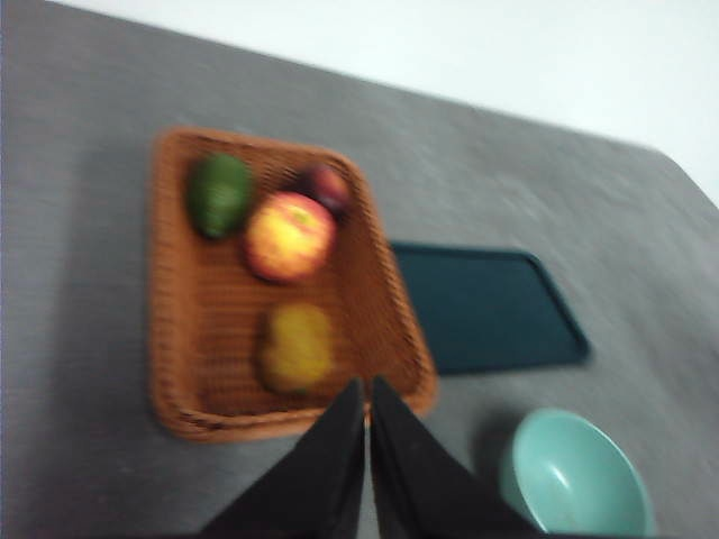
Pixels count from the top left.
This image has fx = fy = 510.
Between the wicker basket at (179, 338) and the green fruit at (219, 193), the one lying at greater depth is the green fruit.
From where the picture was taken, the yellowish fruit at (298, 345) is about 14 inches away.
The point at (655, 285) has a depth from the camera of 29 inches.
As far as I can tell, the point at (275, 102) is 26 inches from the camera.
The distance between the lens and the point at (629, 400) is 22 inches.
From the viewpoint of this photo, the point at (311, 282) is 18 inches away.
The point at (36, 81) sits 20 inches from the camera.
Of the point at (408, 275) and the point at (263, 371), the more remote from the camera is the point at (408, 275).
